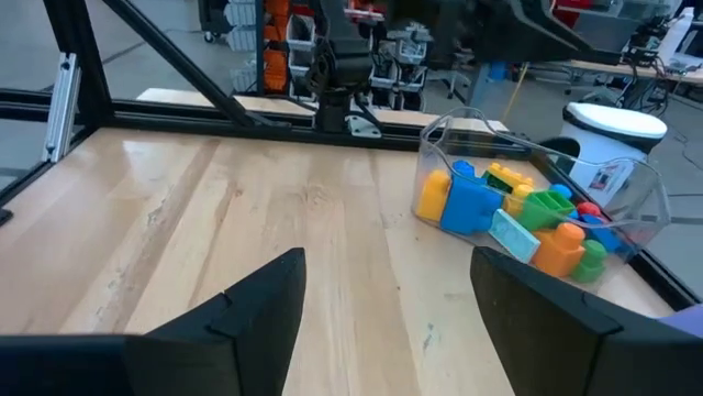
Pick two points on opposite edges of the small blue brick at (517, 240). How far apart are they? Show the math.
Real span ~ 5.8 cm
Edges: (493, 220), (533, 254)
Apparent span = sqrt((533 - 493)**2 + (254 - 220)**2) = 52 px
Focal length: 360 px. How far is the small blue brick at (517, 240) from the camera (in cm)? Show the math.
Distance from the camera = focal length * real span / apparent span = 360 * 5.8 / 52 = 40.2 cm
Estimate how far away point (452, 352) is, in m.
0.301
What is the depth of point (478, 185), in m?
0.401
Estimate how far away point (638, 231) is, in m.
0.350
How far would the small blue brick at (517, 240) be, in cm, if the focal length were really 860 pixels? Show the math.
Distance from the camera = focal length * real span / apparent span = 860 * 5.8 / 52 = 95.9 cm
